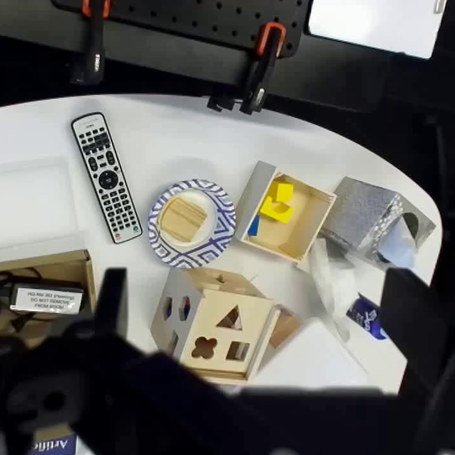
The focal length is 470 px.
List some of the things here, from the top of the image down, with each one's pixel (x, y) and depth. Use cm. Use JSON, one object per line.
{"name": "black clamp", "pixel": [272, 35], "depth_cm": 55.9}
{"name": "black clamp", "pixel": [88, 70], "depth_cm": 50.3}
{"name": "remote control", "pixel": [92, 134], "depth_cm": 68.4}
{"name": "yellow toy block", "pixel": [280, 191], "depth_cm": 79.5}
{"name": "yellow toy block", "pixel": [282, 213], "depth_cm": 81.2}
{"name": "silver tissue box", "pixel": [362, 214], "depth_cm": 77.9}
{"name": "patterned paper plate", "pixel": [214, 237], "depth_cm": 80.3}
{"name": "small wooden box", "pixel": [292, 240], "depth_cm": 84.5}
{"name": "wooden shape sorter box", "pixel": [215, 323], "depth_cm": 71.3}

